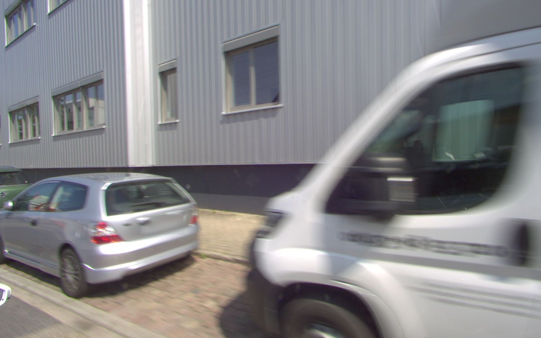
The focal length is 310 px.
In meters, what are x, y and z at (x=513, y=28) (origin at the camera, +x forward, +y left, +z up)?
(1.40, -1.15, 0.64)

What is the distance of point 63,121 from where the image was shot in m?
13.9

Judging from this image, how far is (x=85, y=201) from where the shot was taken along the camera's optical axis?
15.1 ft

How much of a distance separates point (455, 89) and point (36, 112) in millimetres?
17840

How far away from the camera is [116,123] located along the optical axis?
10198 millimetres

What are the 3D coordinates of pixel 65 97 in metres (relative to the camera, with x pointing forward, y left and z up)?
(12.81, 8.27, 2.77)

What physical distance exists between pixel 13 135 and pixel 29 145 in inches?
109

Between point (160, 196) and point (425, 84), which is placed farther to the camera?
point (160, 196)

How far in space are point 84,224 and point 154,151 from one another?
684 cm

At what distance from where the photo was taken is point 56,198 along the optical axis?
169 inches

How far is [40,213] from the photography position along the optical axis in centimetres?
431

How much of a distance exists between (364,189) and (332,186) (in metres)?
0.21

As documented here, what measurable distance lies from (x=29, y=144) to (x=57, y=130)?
3250 mm

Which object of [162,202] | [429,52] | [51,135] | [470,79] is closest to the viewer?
[470,79]

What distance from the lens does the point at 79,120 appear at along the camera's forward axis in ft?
40.7

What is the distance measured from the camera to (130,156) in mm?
9760

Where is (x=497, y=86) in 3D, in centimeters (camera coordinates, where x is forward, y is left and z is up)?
(142, -108, 38)

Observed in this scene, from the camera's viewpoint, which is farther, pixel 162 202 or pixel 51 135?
pixel 51 135

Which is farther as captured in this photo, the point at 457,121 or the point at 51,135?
the point at 51,135

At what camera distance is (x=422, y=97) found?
62.8 inches

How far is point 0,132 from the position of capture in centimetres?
1844

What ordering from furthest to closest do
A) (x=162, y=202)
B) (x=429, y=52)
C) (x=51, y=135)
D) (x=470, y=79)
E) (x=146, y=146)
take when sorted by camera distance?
(x=51, y=135)
(x=146, y=146)
(x=162, y=202)
(x=429, y=52)
(x=470, y=79)

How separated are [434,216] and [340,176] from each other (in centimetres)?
191
